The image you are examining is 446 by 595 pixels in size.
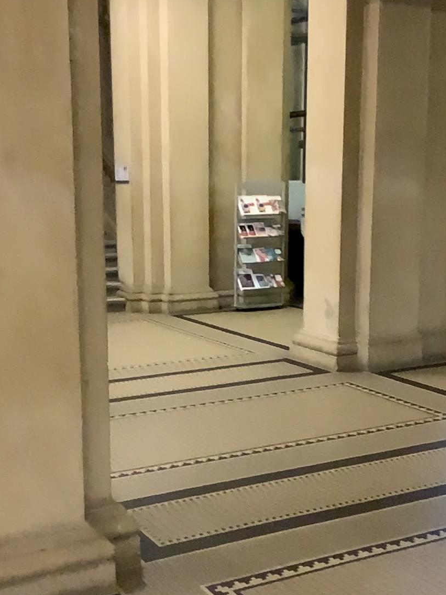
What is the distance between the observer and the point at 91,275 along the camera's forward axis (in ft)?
11.4

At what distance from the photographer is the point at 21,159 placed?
3196 millimetres

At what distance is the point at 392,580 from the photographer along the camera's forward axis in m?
3.53

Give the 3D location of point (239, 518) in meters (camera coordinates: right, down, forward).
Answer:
(0.08, 1.06, 4.18)

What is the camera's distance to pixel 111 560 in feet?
11.5

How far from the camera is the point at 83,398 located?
11.4 feet

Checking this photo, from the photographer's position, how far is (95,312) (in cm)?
353

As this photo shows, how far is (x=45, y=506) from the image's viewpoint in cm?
342

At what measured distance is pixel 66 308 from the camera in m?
3.36

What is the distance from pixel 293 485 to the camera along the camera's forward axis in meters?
4.61
